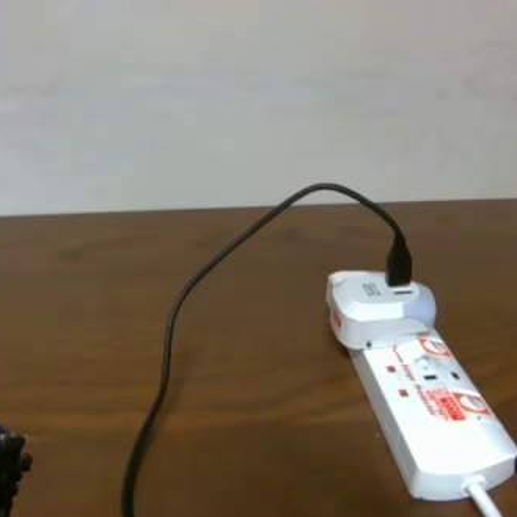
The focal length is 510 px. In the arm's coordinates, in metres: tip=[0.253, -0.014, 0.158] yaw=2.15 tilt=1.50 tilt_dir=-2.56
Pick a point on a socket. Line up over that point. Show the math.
Socket: pixel (425, 399)
Where the gripper would land: below the picture
Gap right in the picture ≈ 0.101 m
Gap up in the picture ≈ 0.169 m
Picture right, in the arm's axes = (cos(yaw), sin(yaw)) = (cos(2.15), sin(2.15)) = (-0.547, 0.837)
Picture up, in the arm's axes = (-sin(yaw), cos(yaw)) = (-0.837, -0.547)
Move = gap right × picture right + gap up × picture up = 0.101 × (-0.547, 0.837) + 0.169 × (-0.837, -0.547) = (-0.197, -0.008) m
Target = tip + move = (0.253, -0.014) + (-0.197, -0.008) = (0.056, -0.022) m
Length of the move = √((-0.197)² + (-0.008)²) = 0.197 m
Lined up before moving (within 0.02 m)? 0.197 ≥ 0.02, so no
